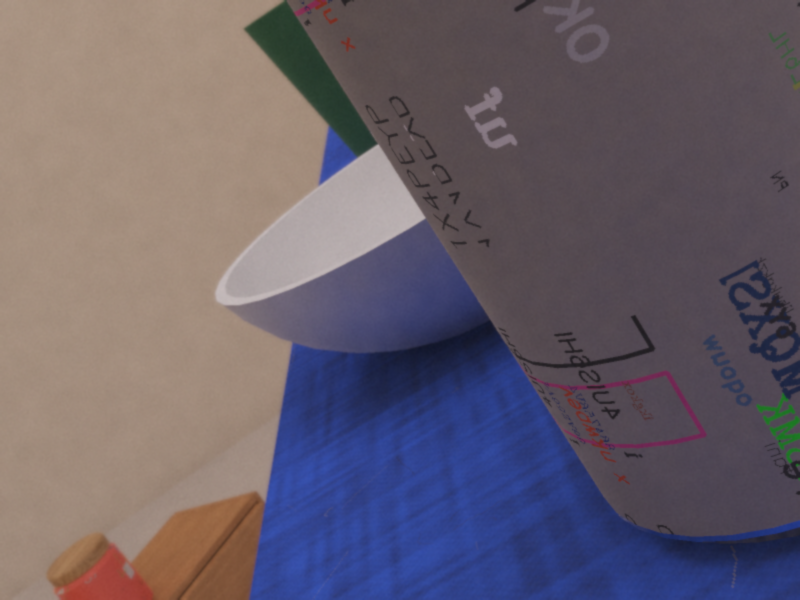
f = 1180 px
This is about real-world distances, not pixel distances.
From the point at (180, 378) to the point at (513, 58) it is 3146 mm.
Comparing the point at (83, 211) with the point at (535, 199), the object at greater depth is the point at (83, 211).
A straight line from the point at (83, 211) to the point at (718, 214) would be 3074 mm long.
Measured from the camera, the closer of the point at (513, 58) and the point at (180, 378) is the point at (513, 58).
The distance separating the point at (535, 199) and the point at (540, 107) is roughly 11 mm.
The picture puts the point at (718, 214) at a depth of 131 mm.
Seen from the camera, the point at (598, 114) lies at a depth of 128 mm.
